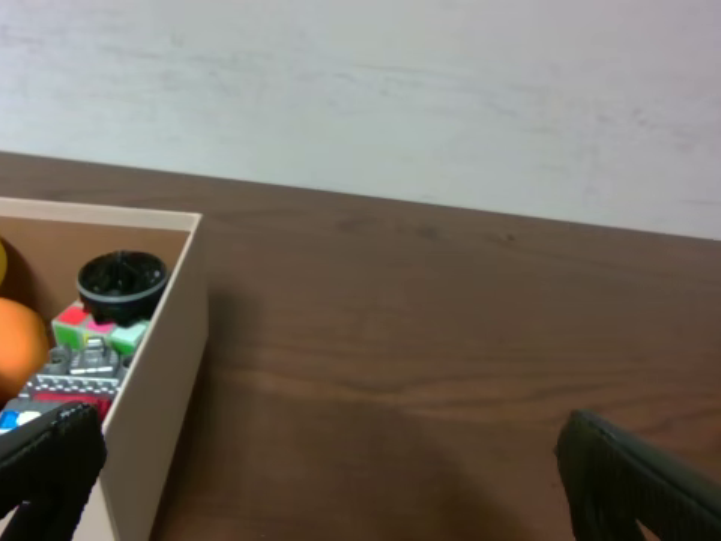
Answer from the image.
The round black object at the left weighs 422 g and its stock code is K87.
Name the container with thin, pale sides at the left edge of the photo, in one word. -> Box
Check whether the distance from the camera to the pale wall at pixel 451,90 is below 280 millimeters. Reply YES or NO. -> NO.
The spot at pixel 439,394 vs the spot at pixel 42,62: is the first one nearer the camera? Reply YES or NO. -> YES.
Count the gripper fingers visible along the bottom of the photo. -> There are two gripper fingers visible.
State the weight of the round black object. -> The round black object weighs 422 g.
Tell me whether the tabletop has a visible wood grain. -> Yes, the tabletop has a visible wood grain.
